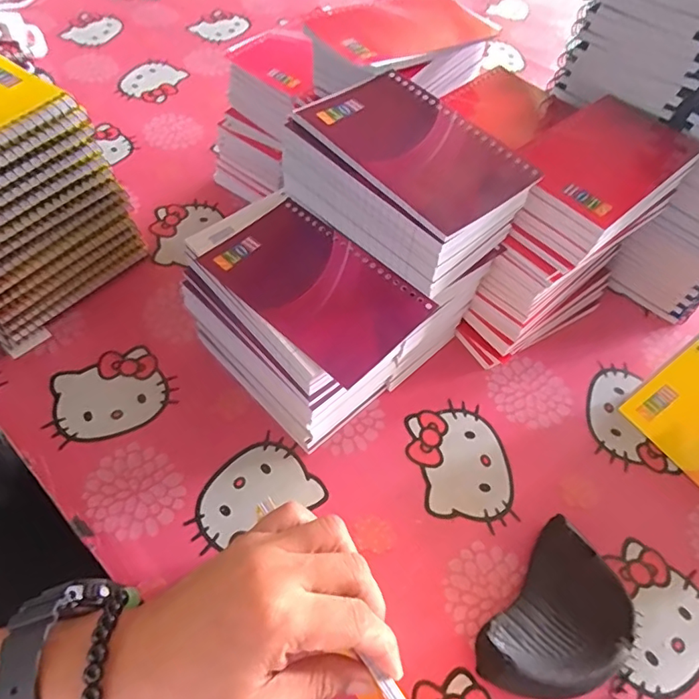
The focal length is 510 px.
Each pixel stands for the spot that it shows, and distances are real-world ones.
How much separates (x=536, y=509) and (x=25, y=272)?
408mm

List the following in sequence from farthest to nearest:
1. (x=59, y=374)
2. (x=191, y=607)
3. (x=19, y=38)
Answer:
1. (x=19, y=38)
2. (x=59, y=374)
3. (x=191, y=607)

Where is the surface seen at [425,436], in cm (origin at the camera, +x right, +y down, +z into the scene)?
(5.7, 6.5, 38.0)

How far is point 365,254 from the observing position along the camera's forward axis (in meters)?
0.322

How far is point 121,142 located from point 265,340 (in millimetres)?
388

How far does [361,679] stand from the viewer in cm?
23.0

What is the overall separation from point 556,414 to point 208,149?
439 mm

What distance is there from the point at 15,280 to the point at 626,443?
1.548ft

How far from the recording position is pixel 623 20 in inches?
13.93

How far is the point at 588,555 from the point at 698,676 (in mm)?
92

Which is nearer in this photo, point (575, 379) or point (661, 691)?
point (661, 691)

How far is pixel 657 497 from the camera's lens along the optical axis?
1.193 ft

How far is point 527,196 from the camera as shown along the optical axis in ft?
1.010

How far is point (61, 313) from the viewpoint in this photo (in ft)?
1.376

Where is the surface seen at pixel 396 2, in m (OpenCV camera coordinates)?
(0.036, -0.267, 0.392)

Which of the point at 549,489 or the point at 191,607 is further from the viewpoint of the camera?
the point at 549,489

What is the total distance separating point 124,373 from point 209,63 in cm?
45.5

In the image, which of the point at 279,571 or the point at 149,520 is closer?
the point at 279,571

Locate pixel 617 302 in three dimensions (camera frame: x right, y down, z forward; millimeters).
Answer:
(245, -42, 465)

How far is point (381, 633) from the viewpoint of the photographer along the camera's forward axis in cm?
22.2

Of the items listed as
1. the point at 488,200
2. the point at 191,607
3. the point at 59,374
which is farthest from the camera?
the point at 59,374

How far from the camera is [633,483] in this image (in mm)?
368

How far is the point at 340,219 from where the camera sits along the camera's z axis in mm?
322
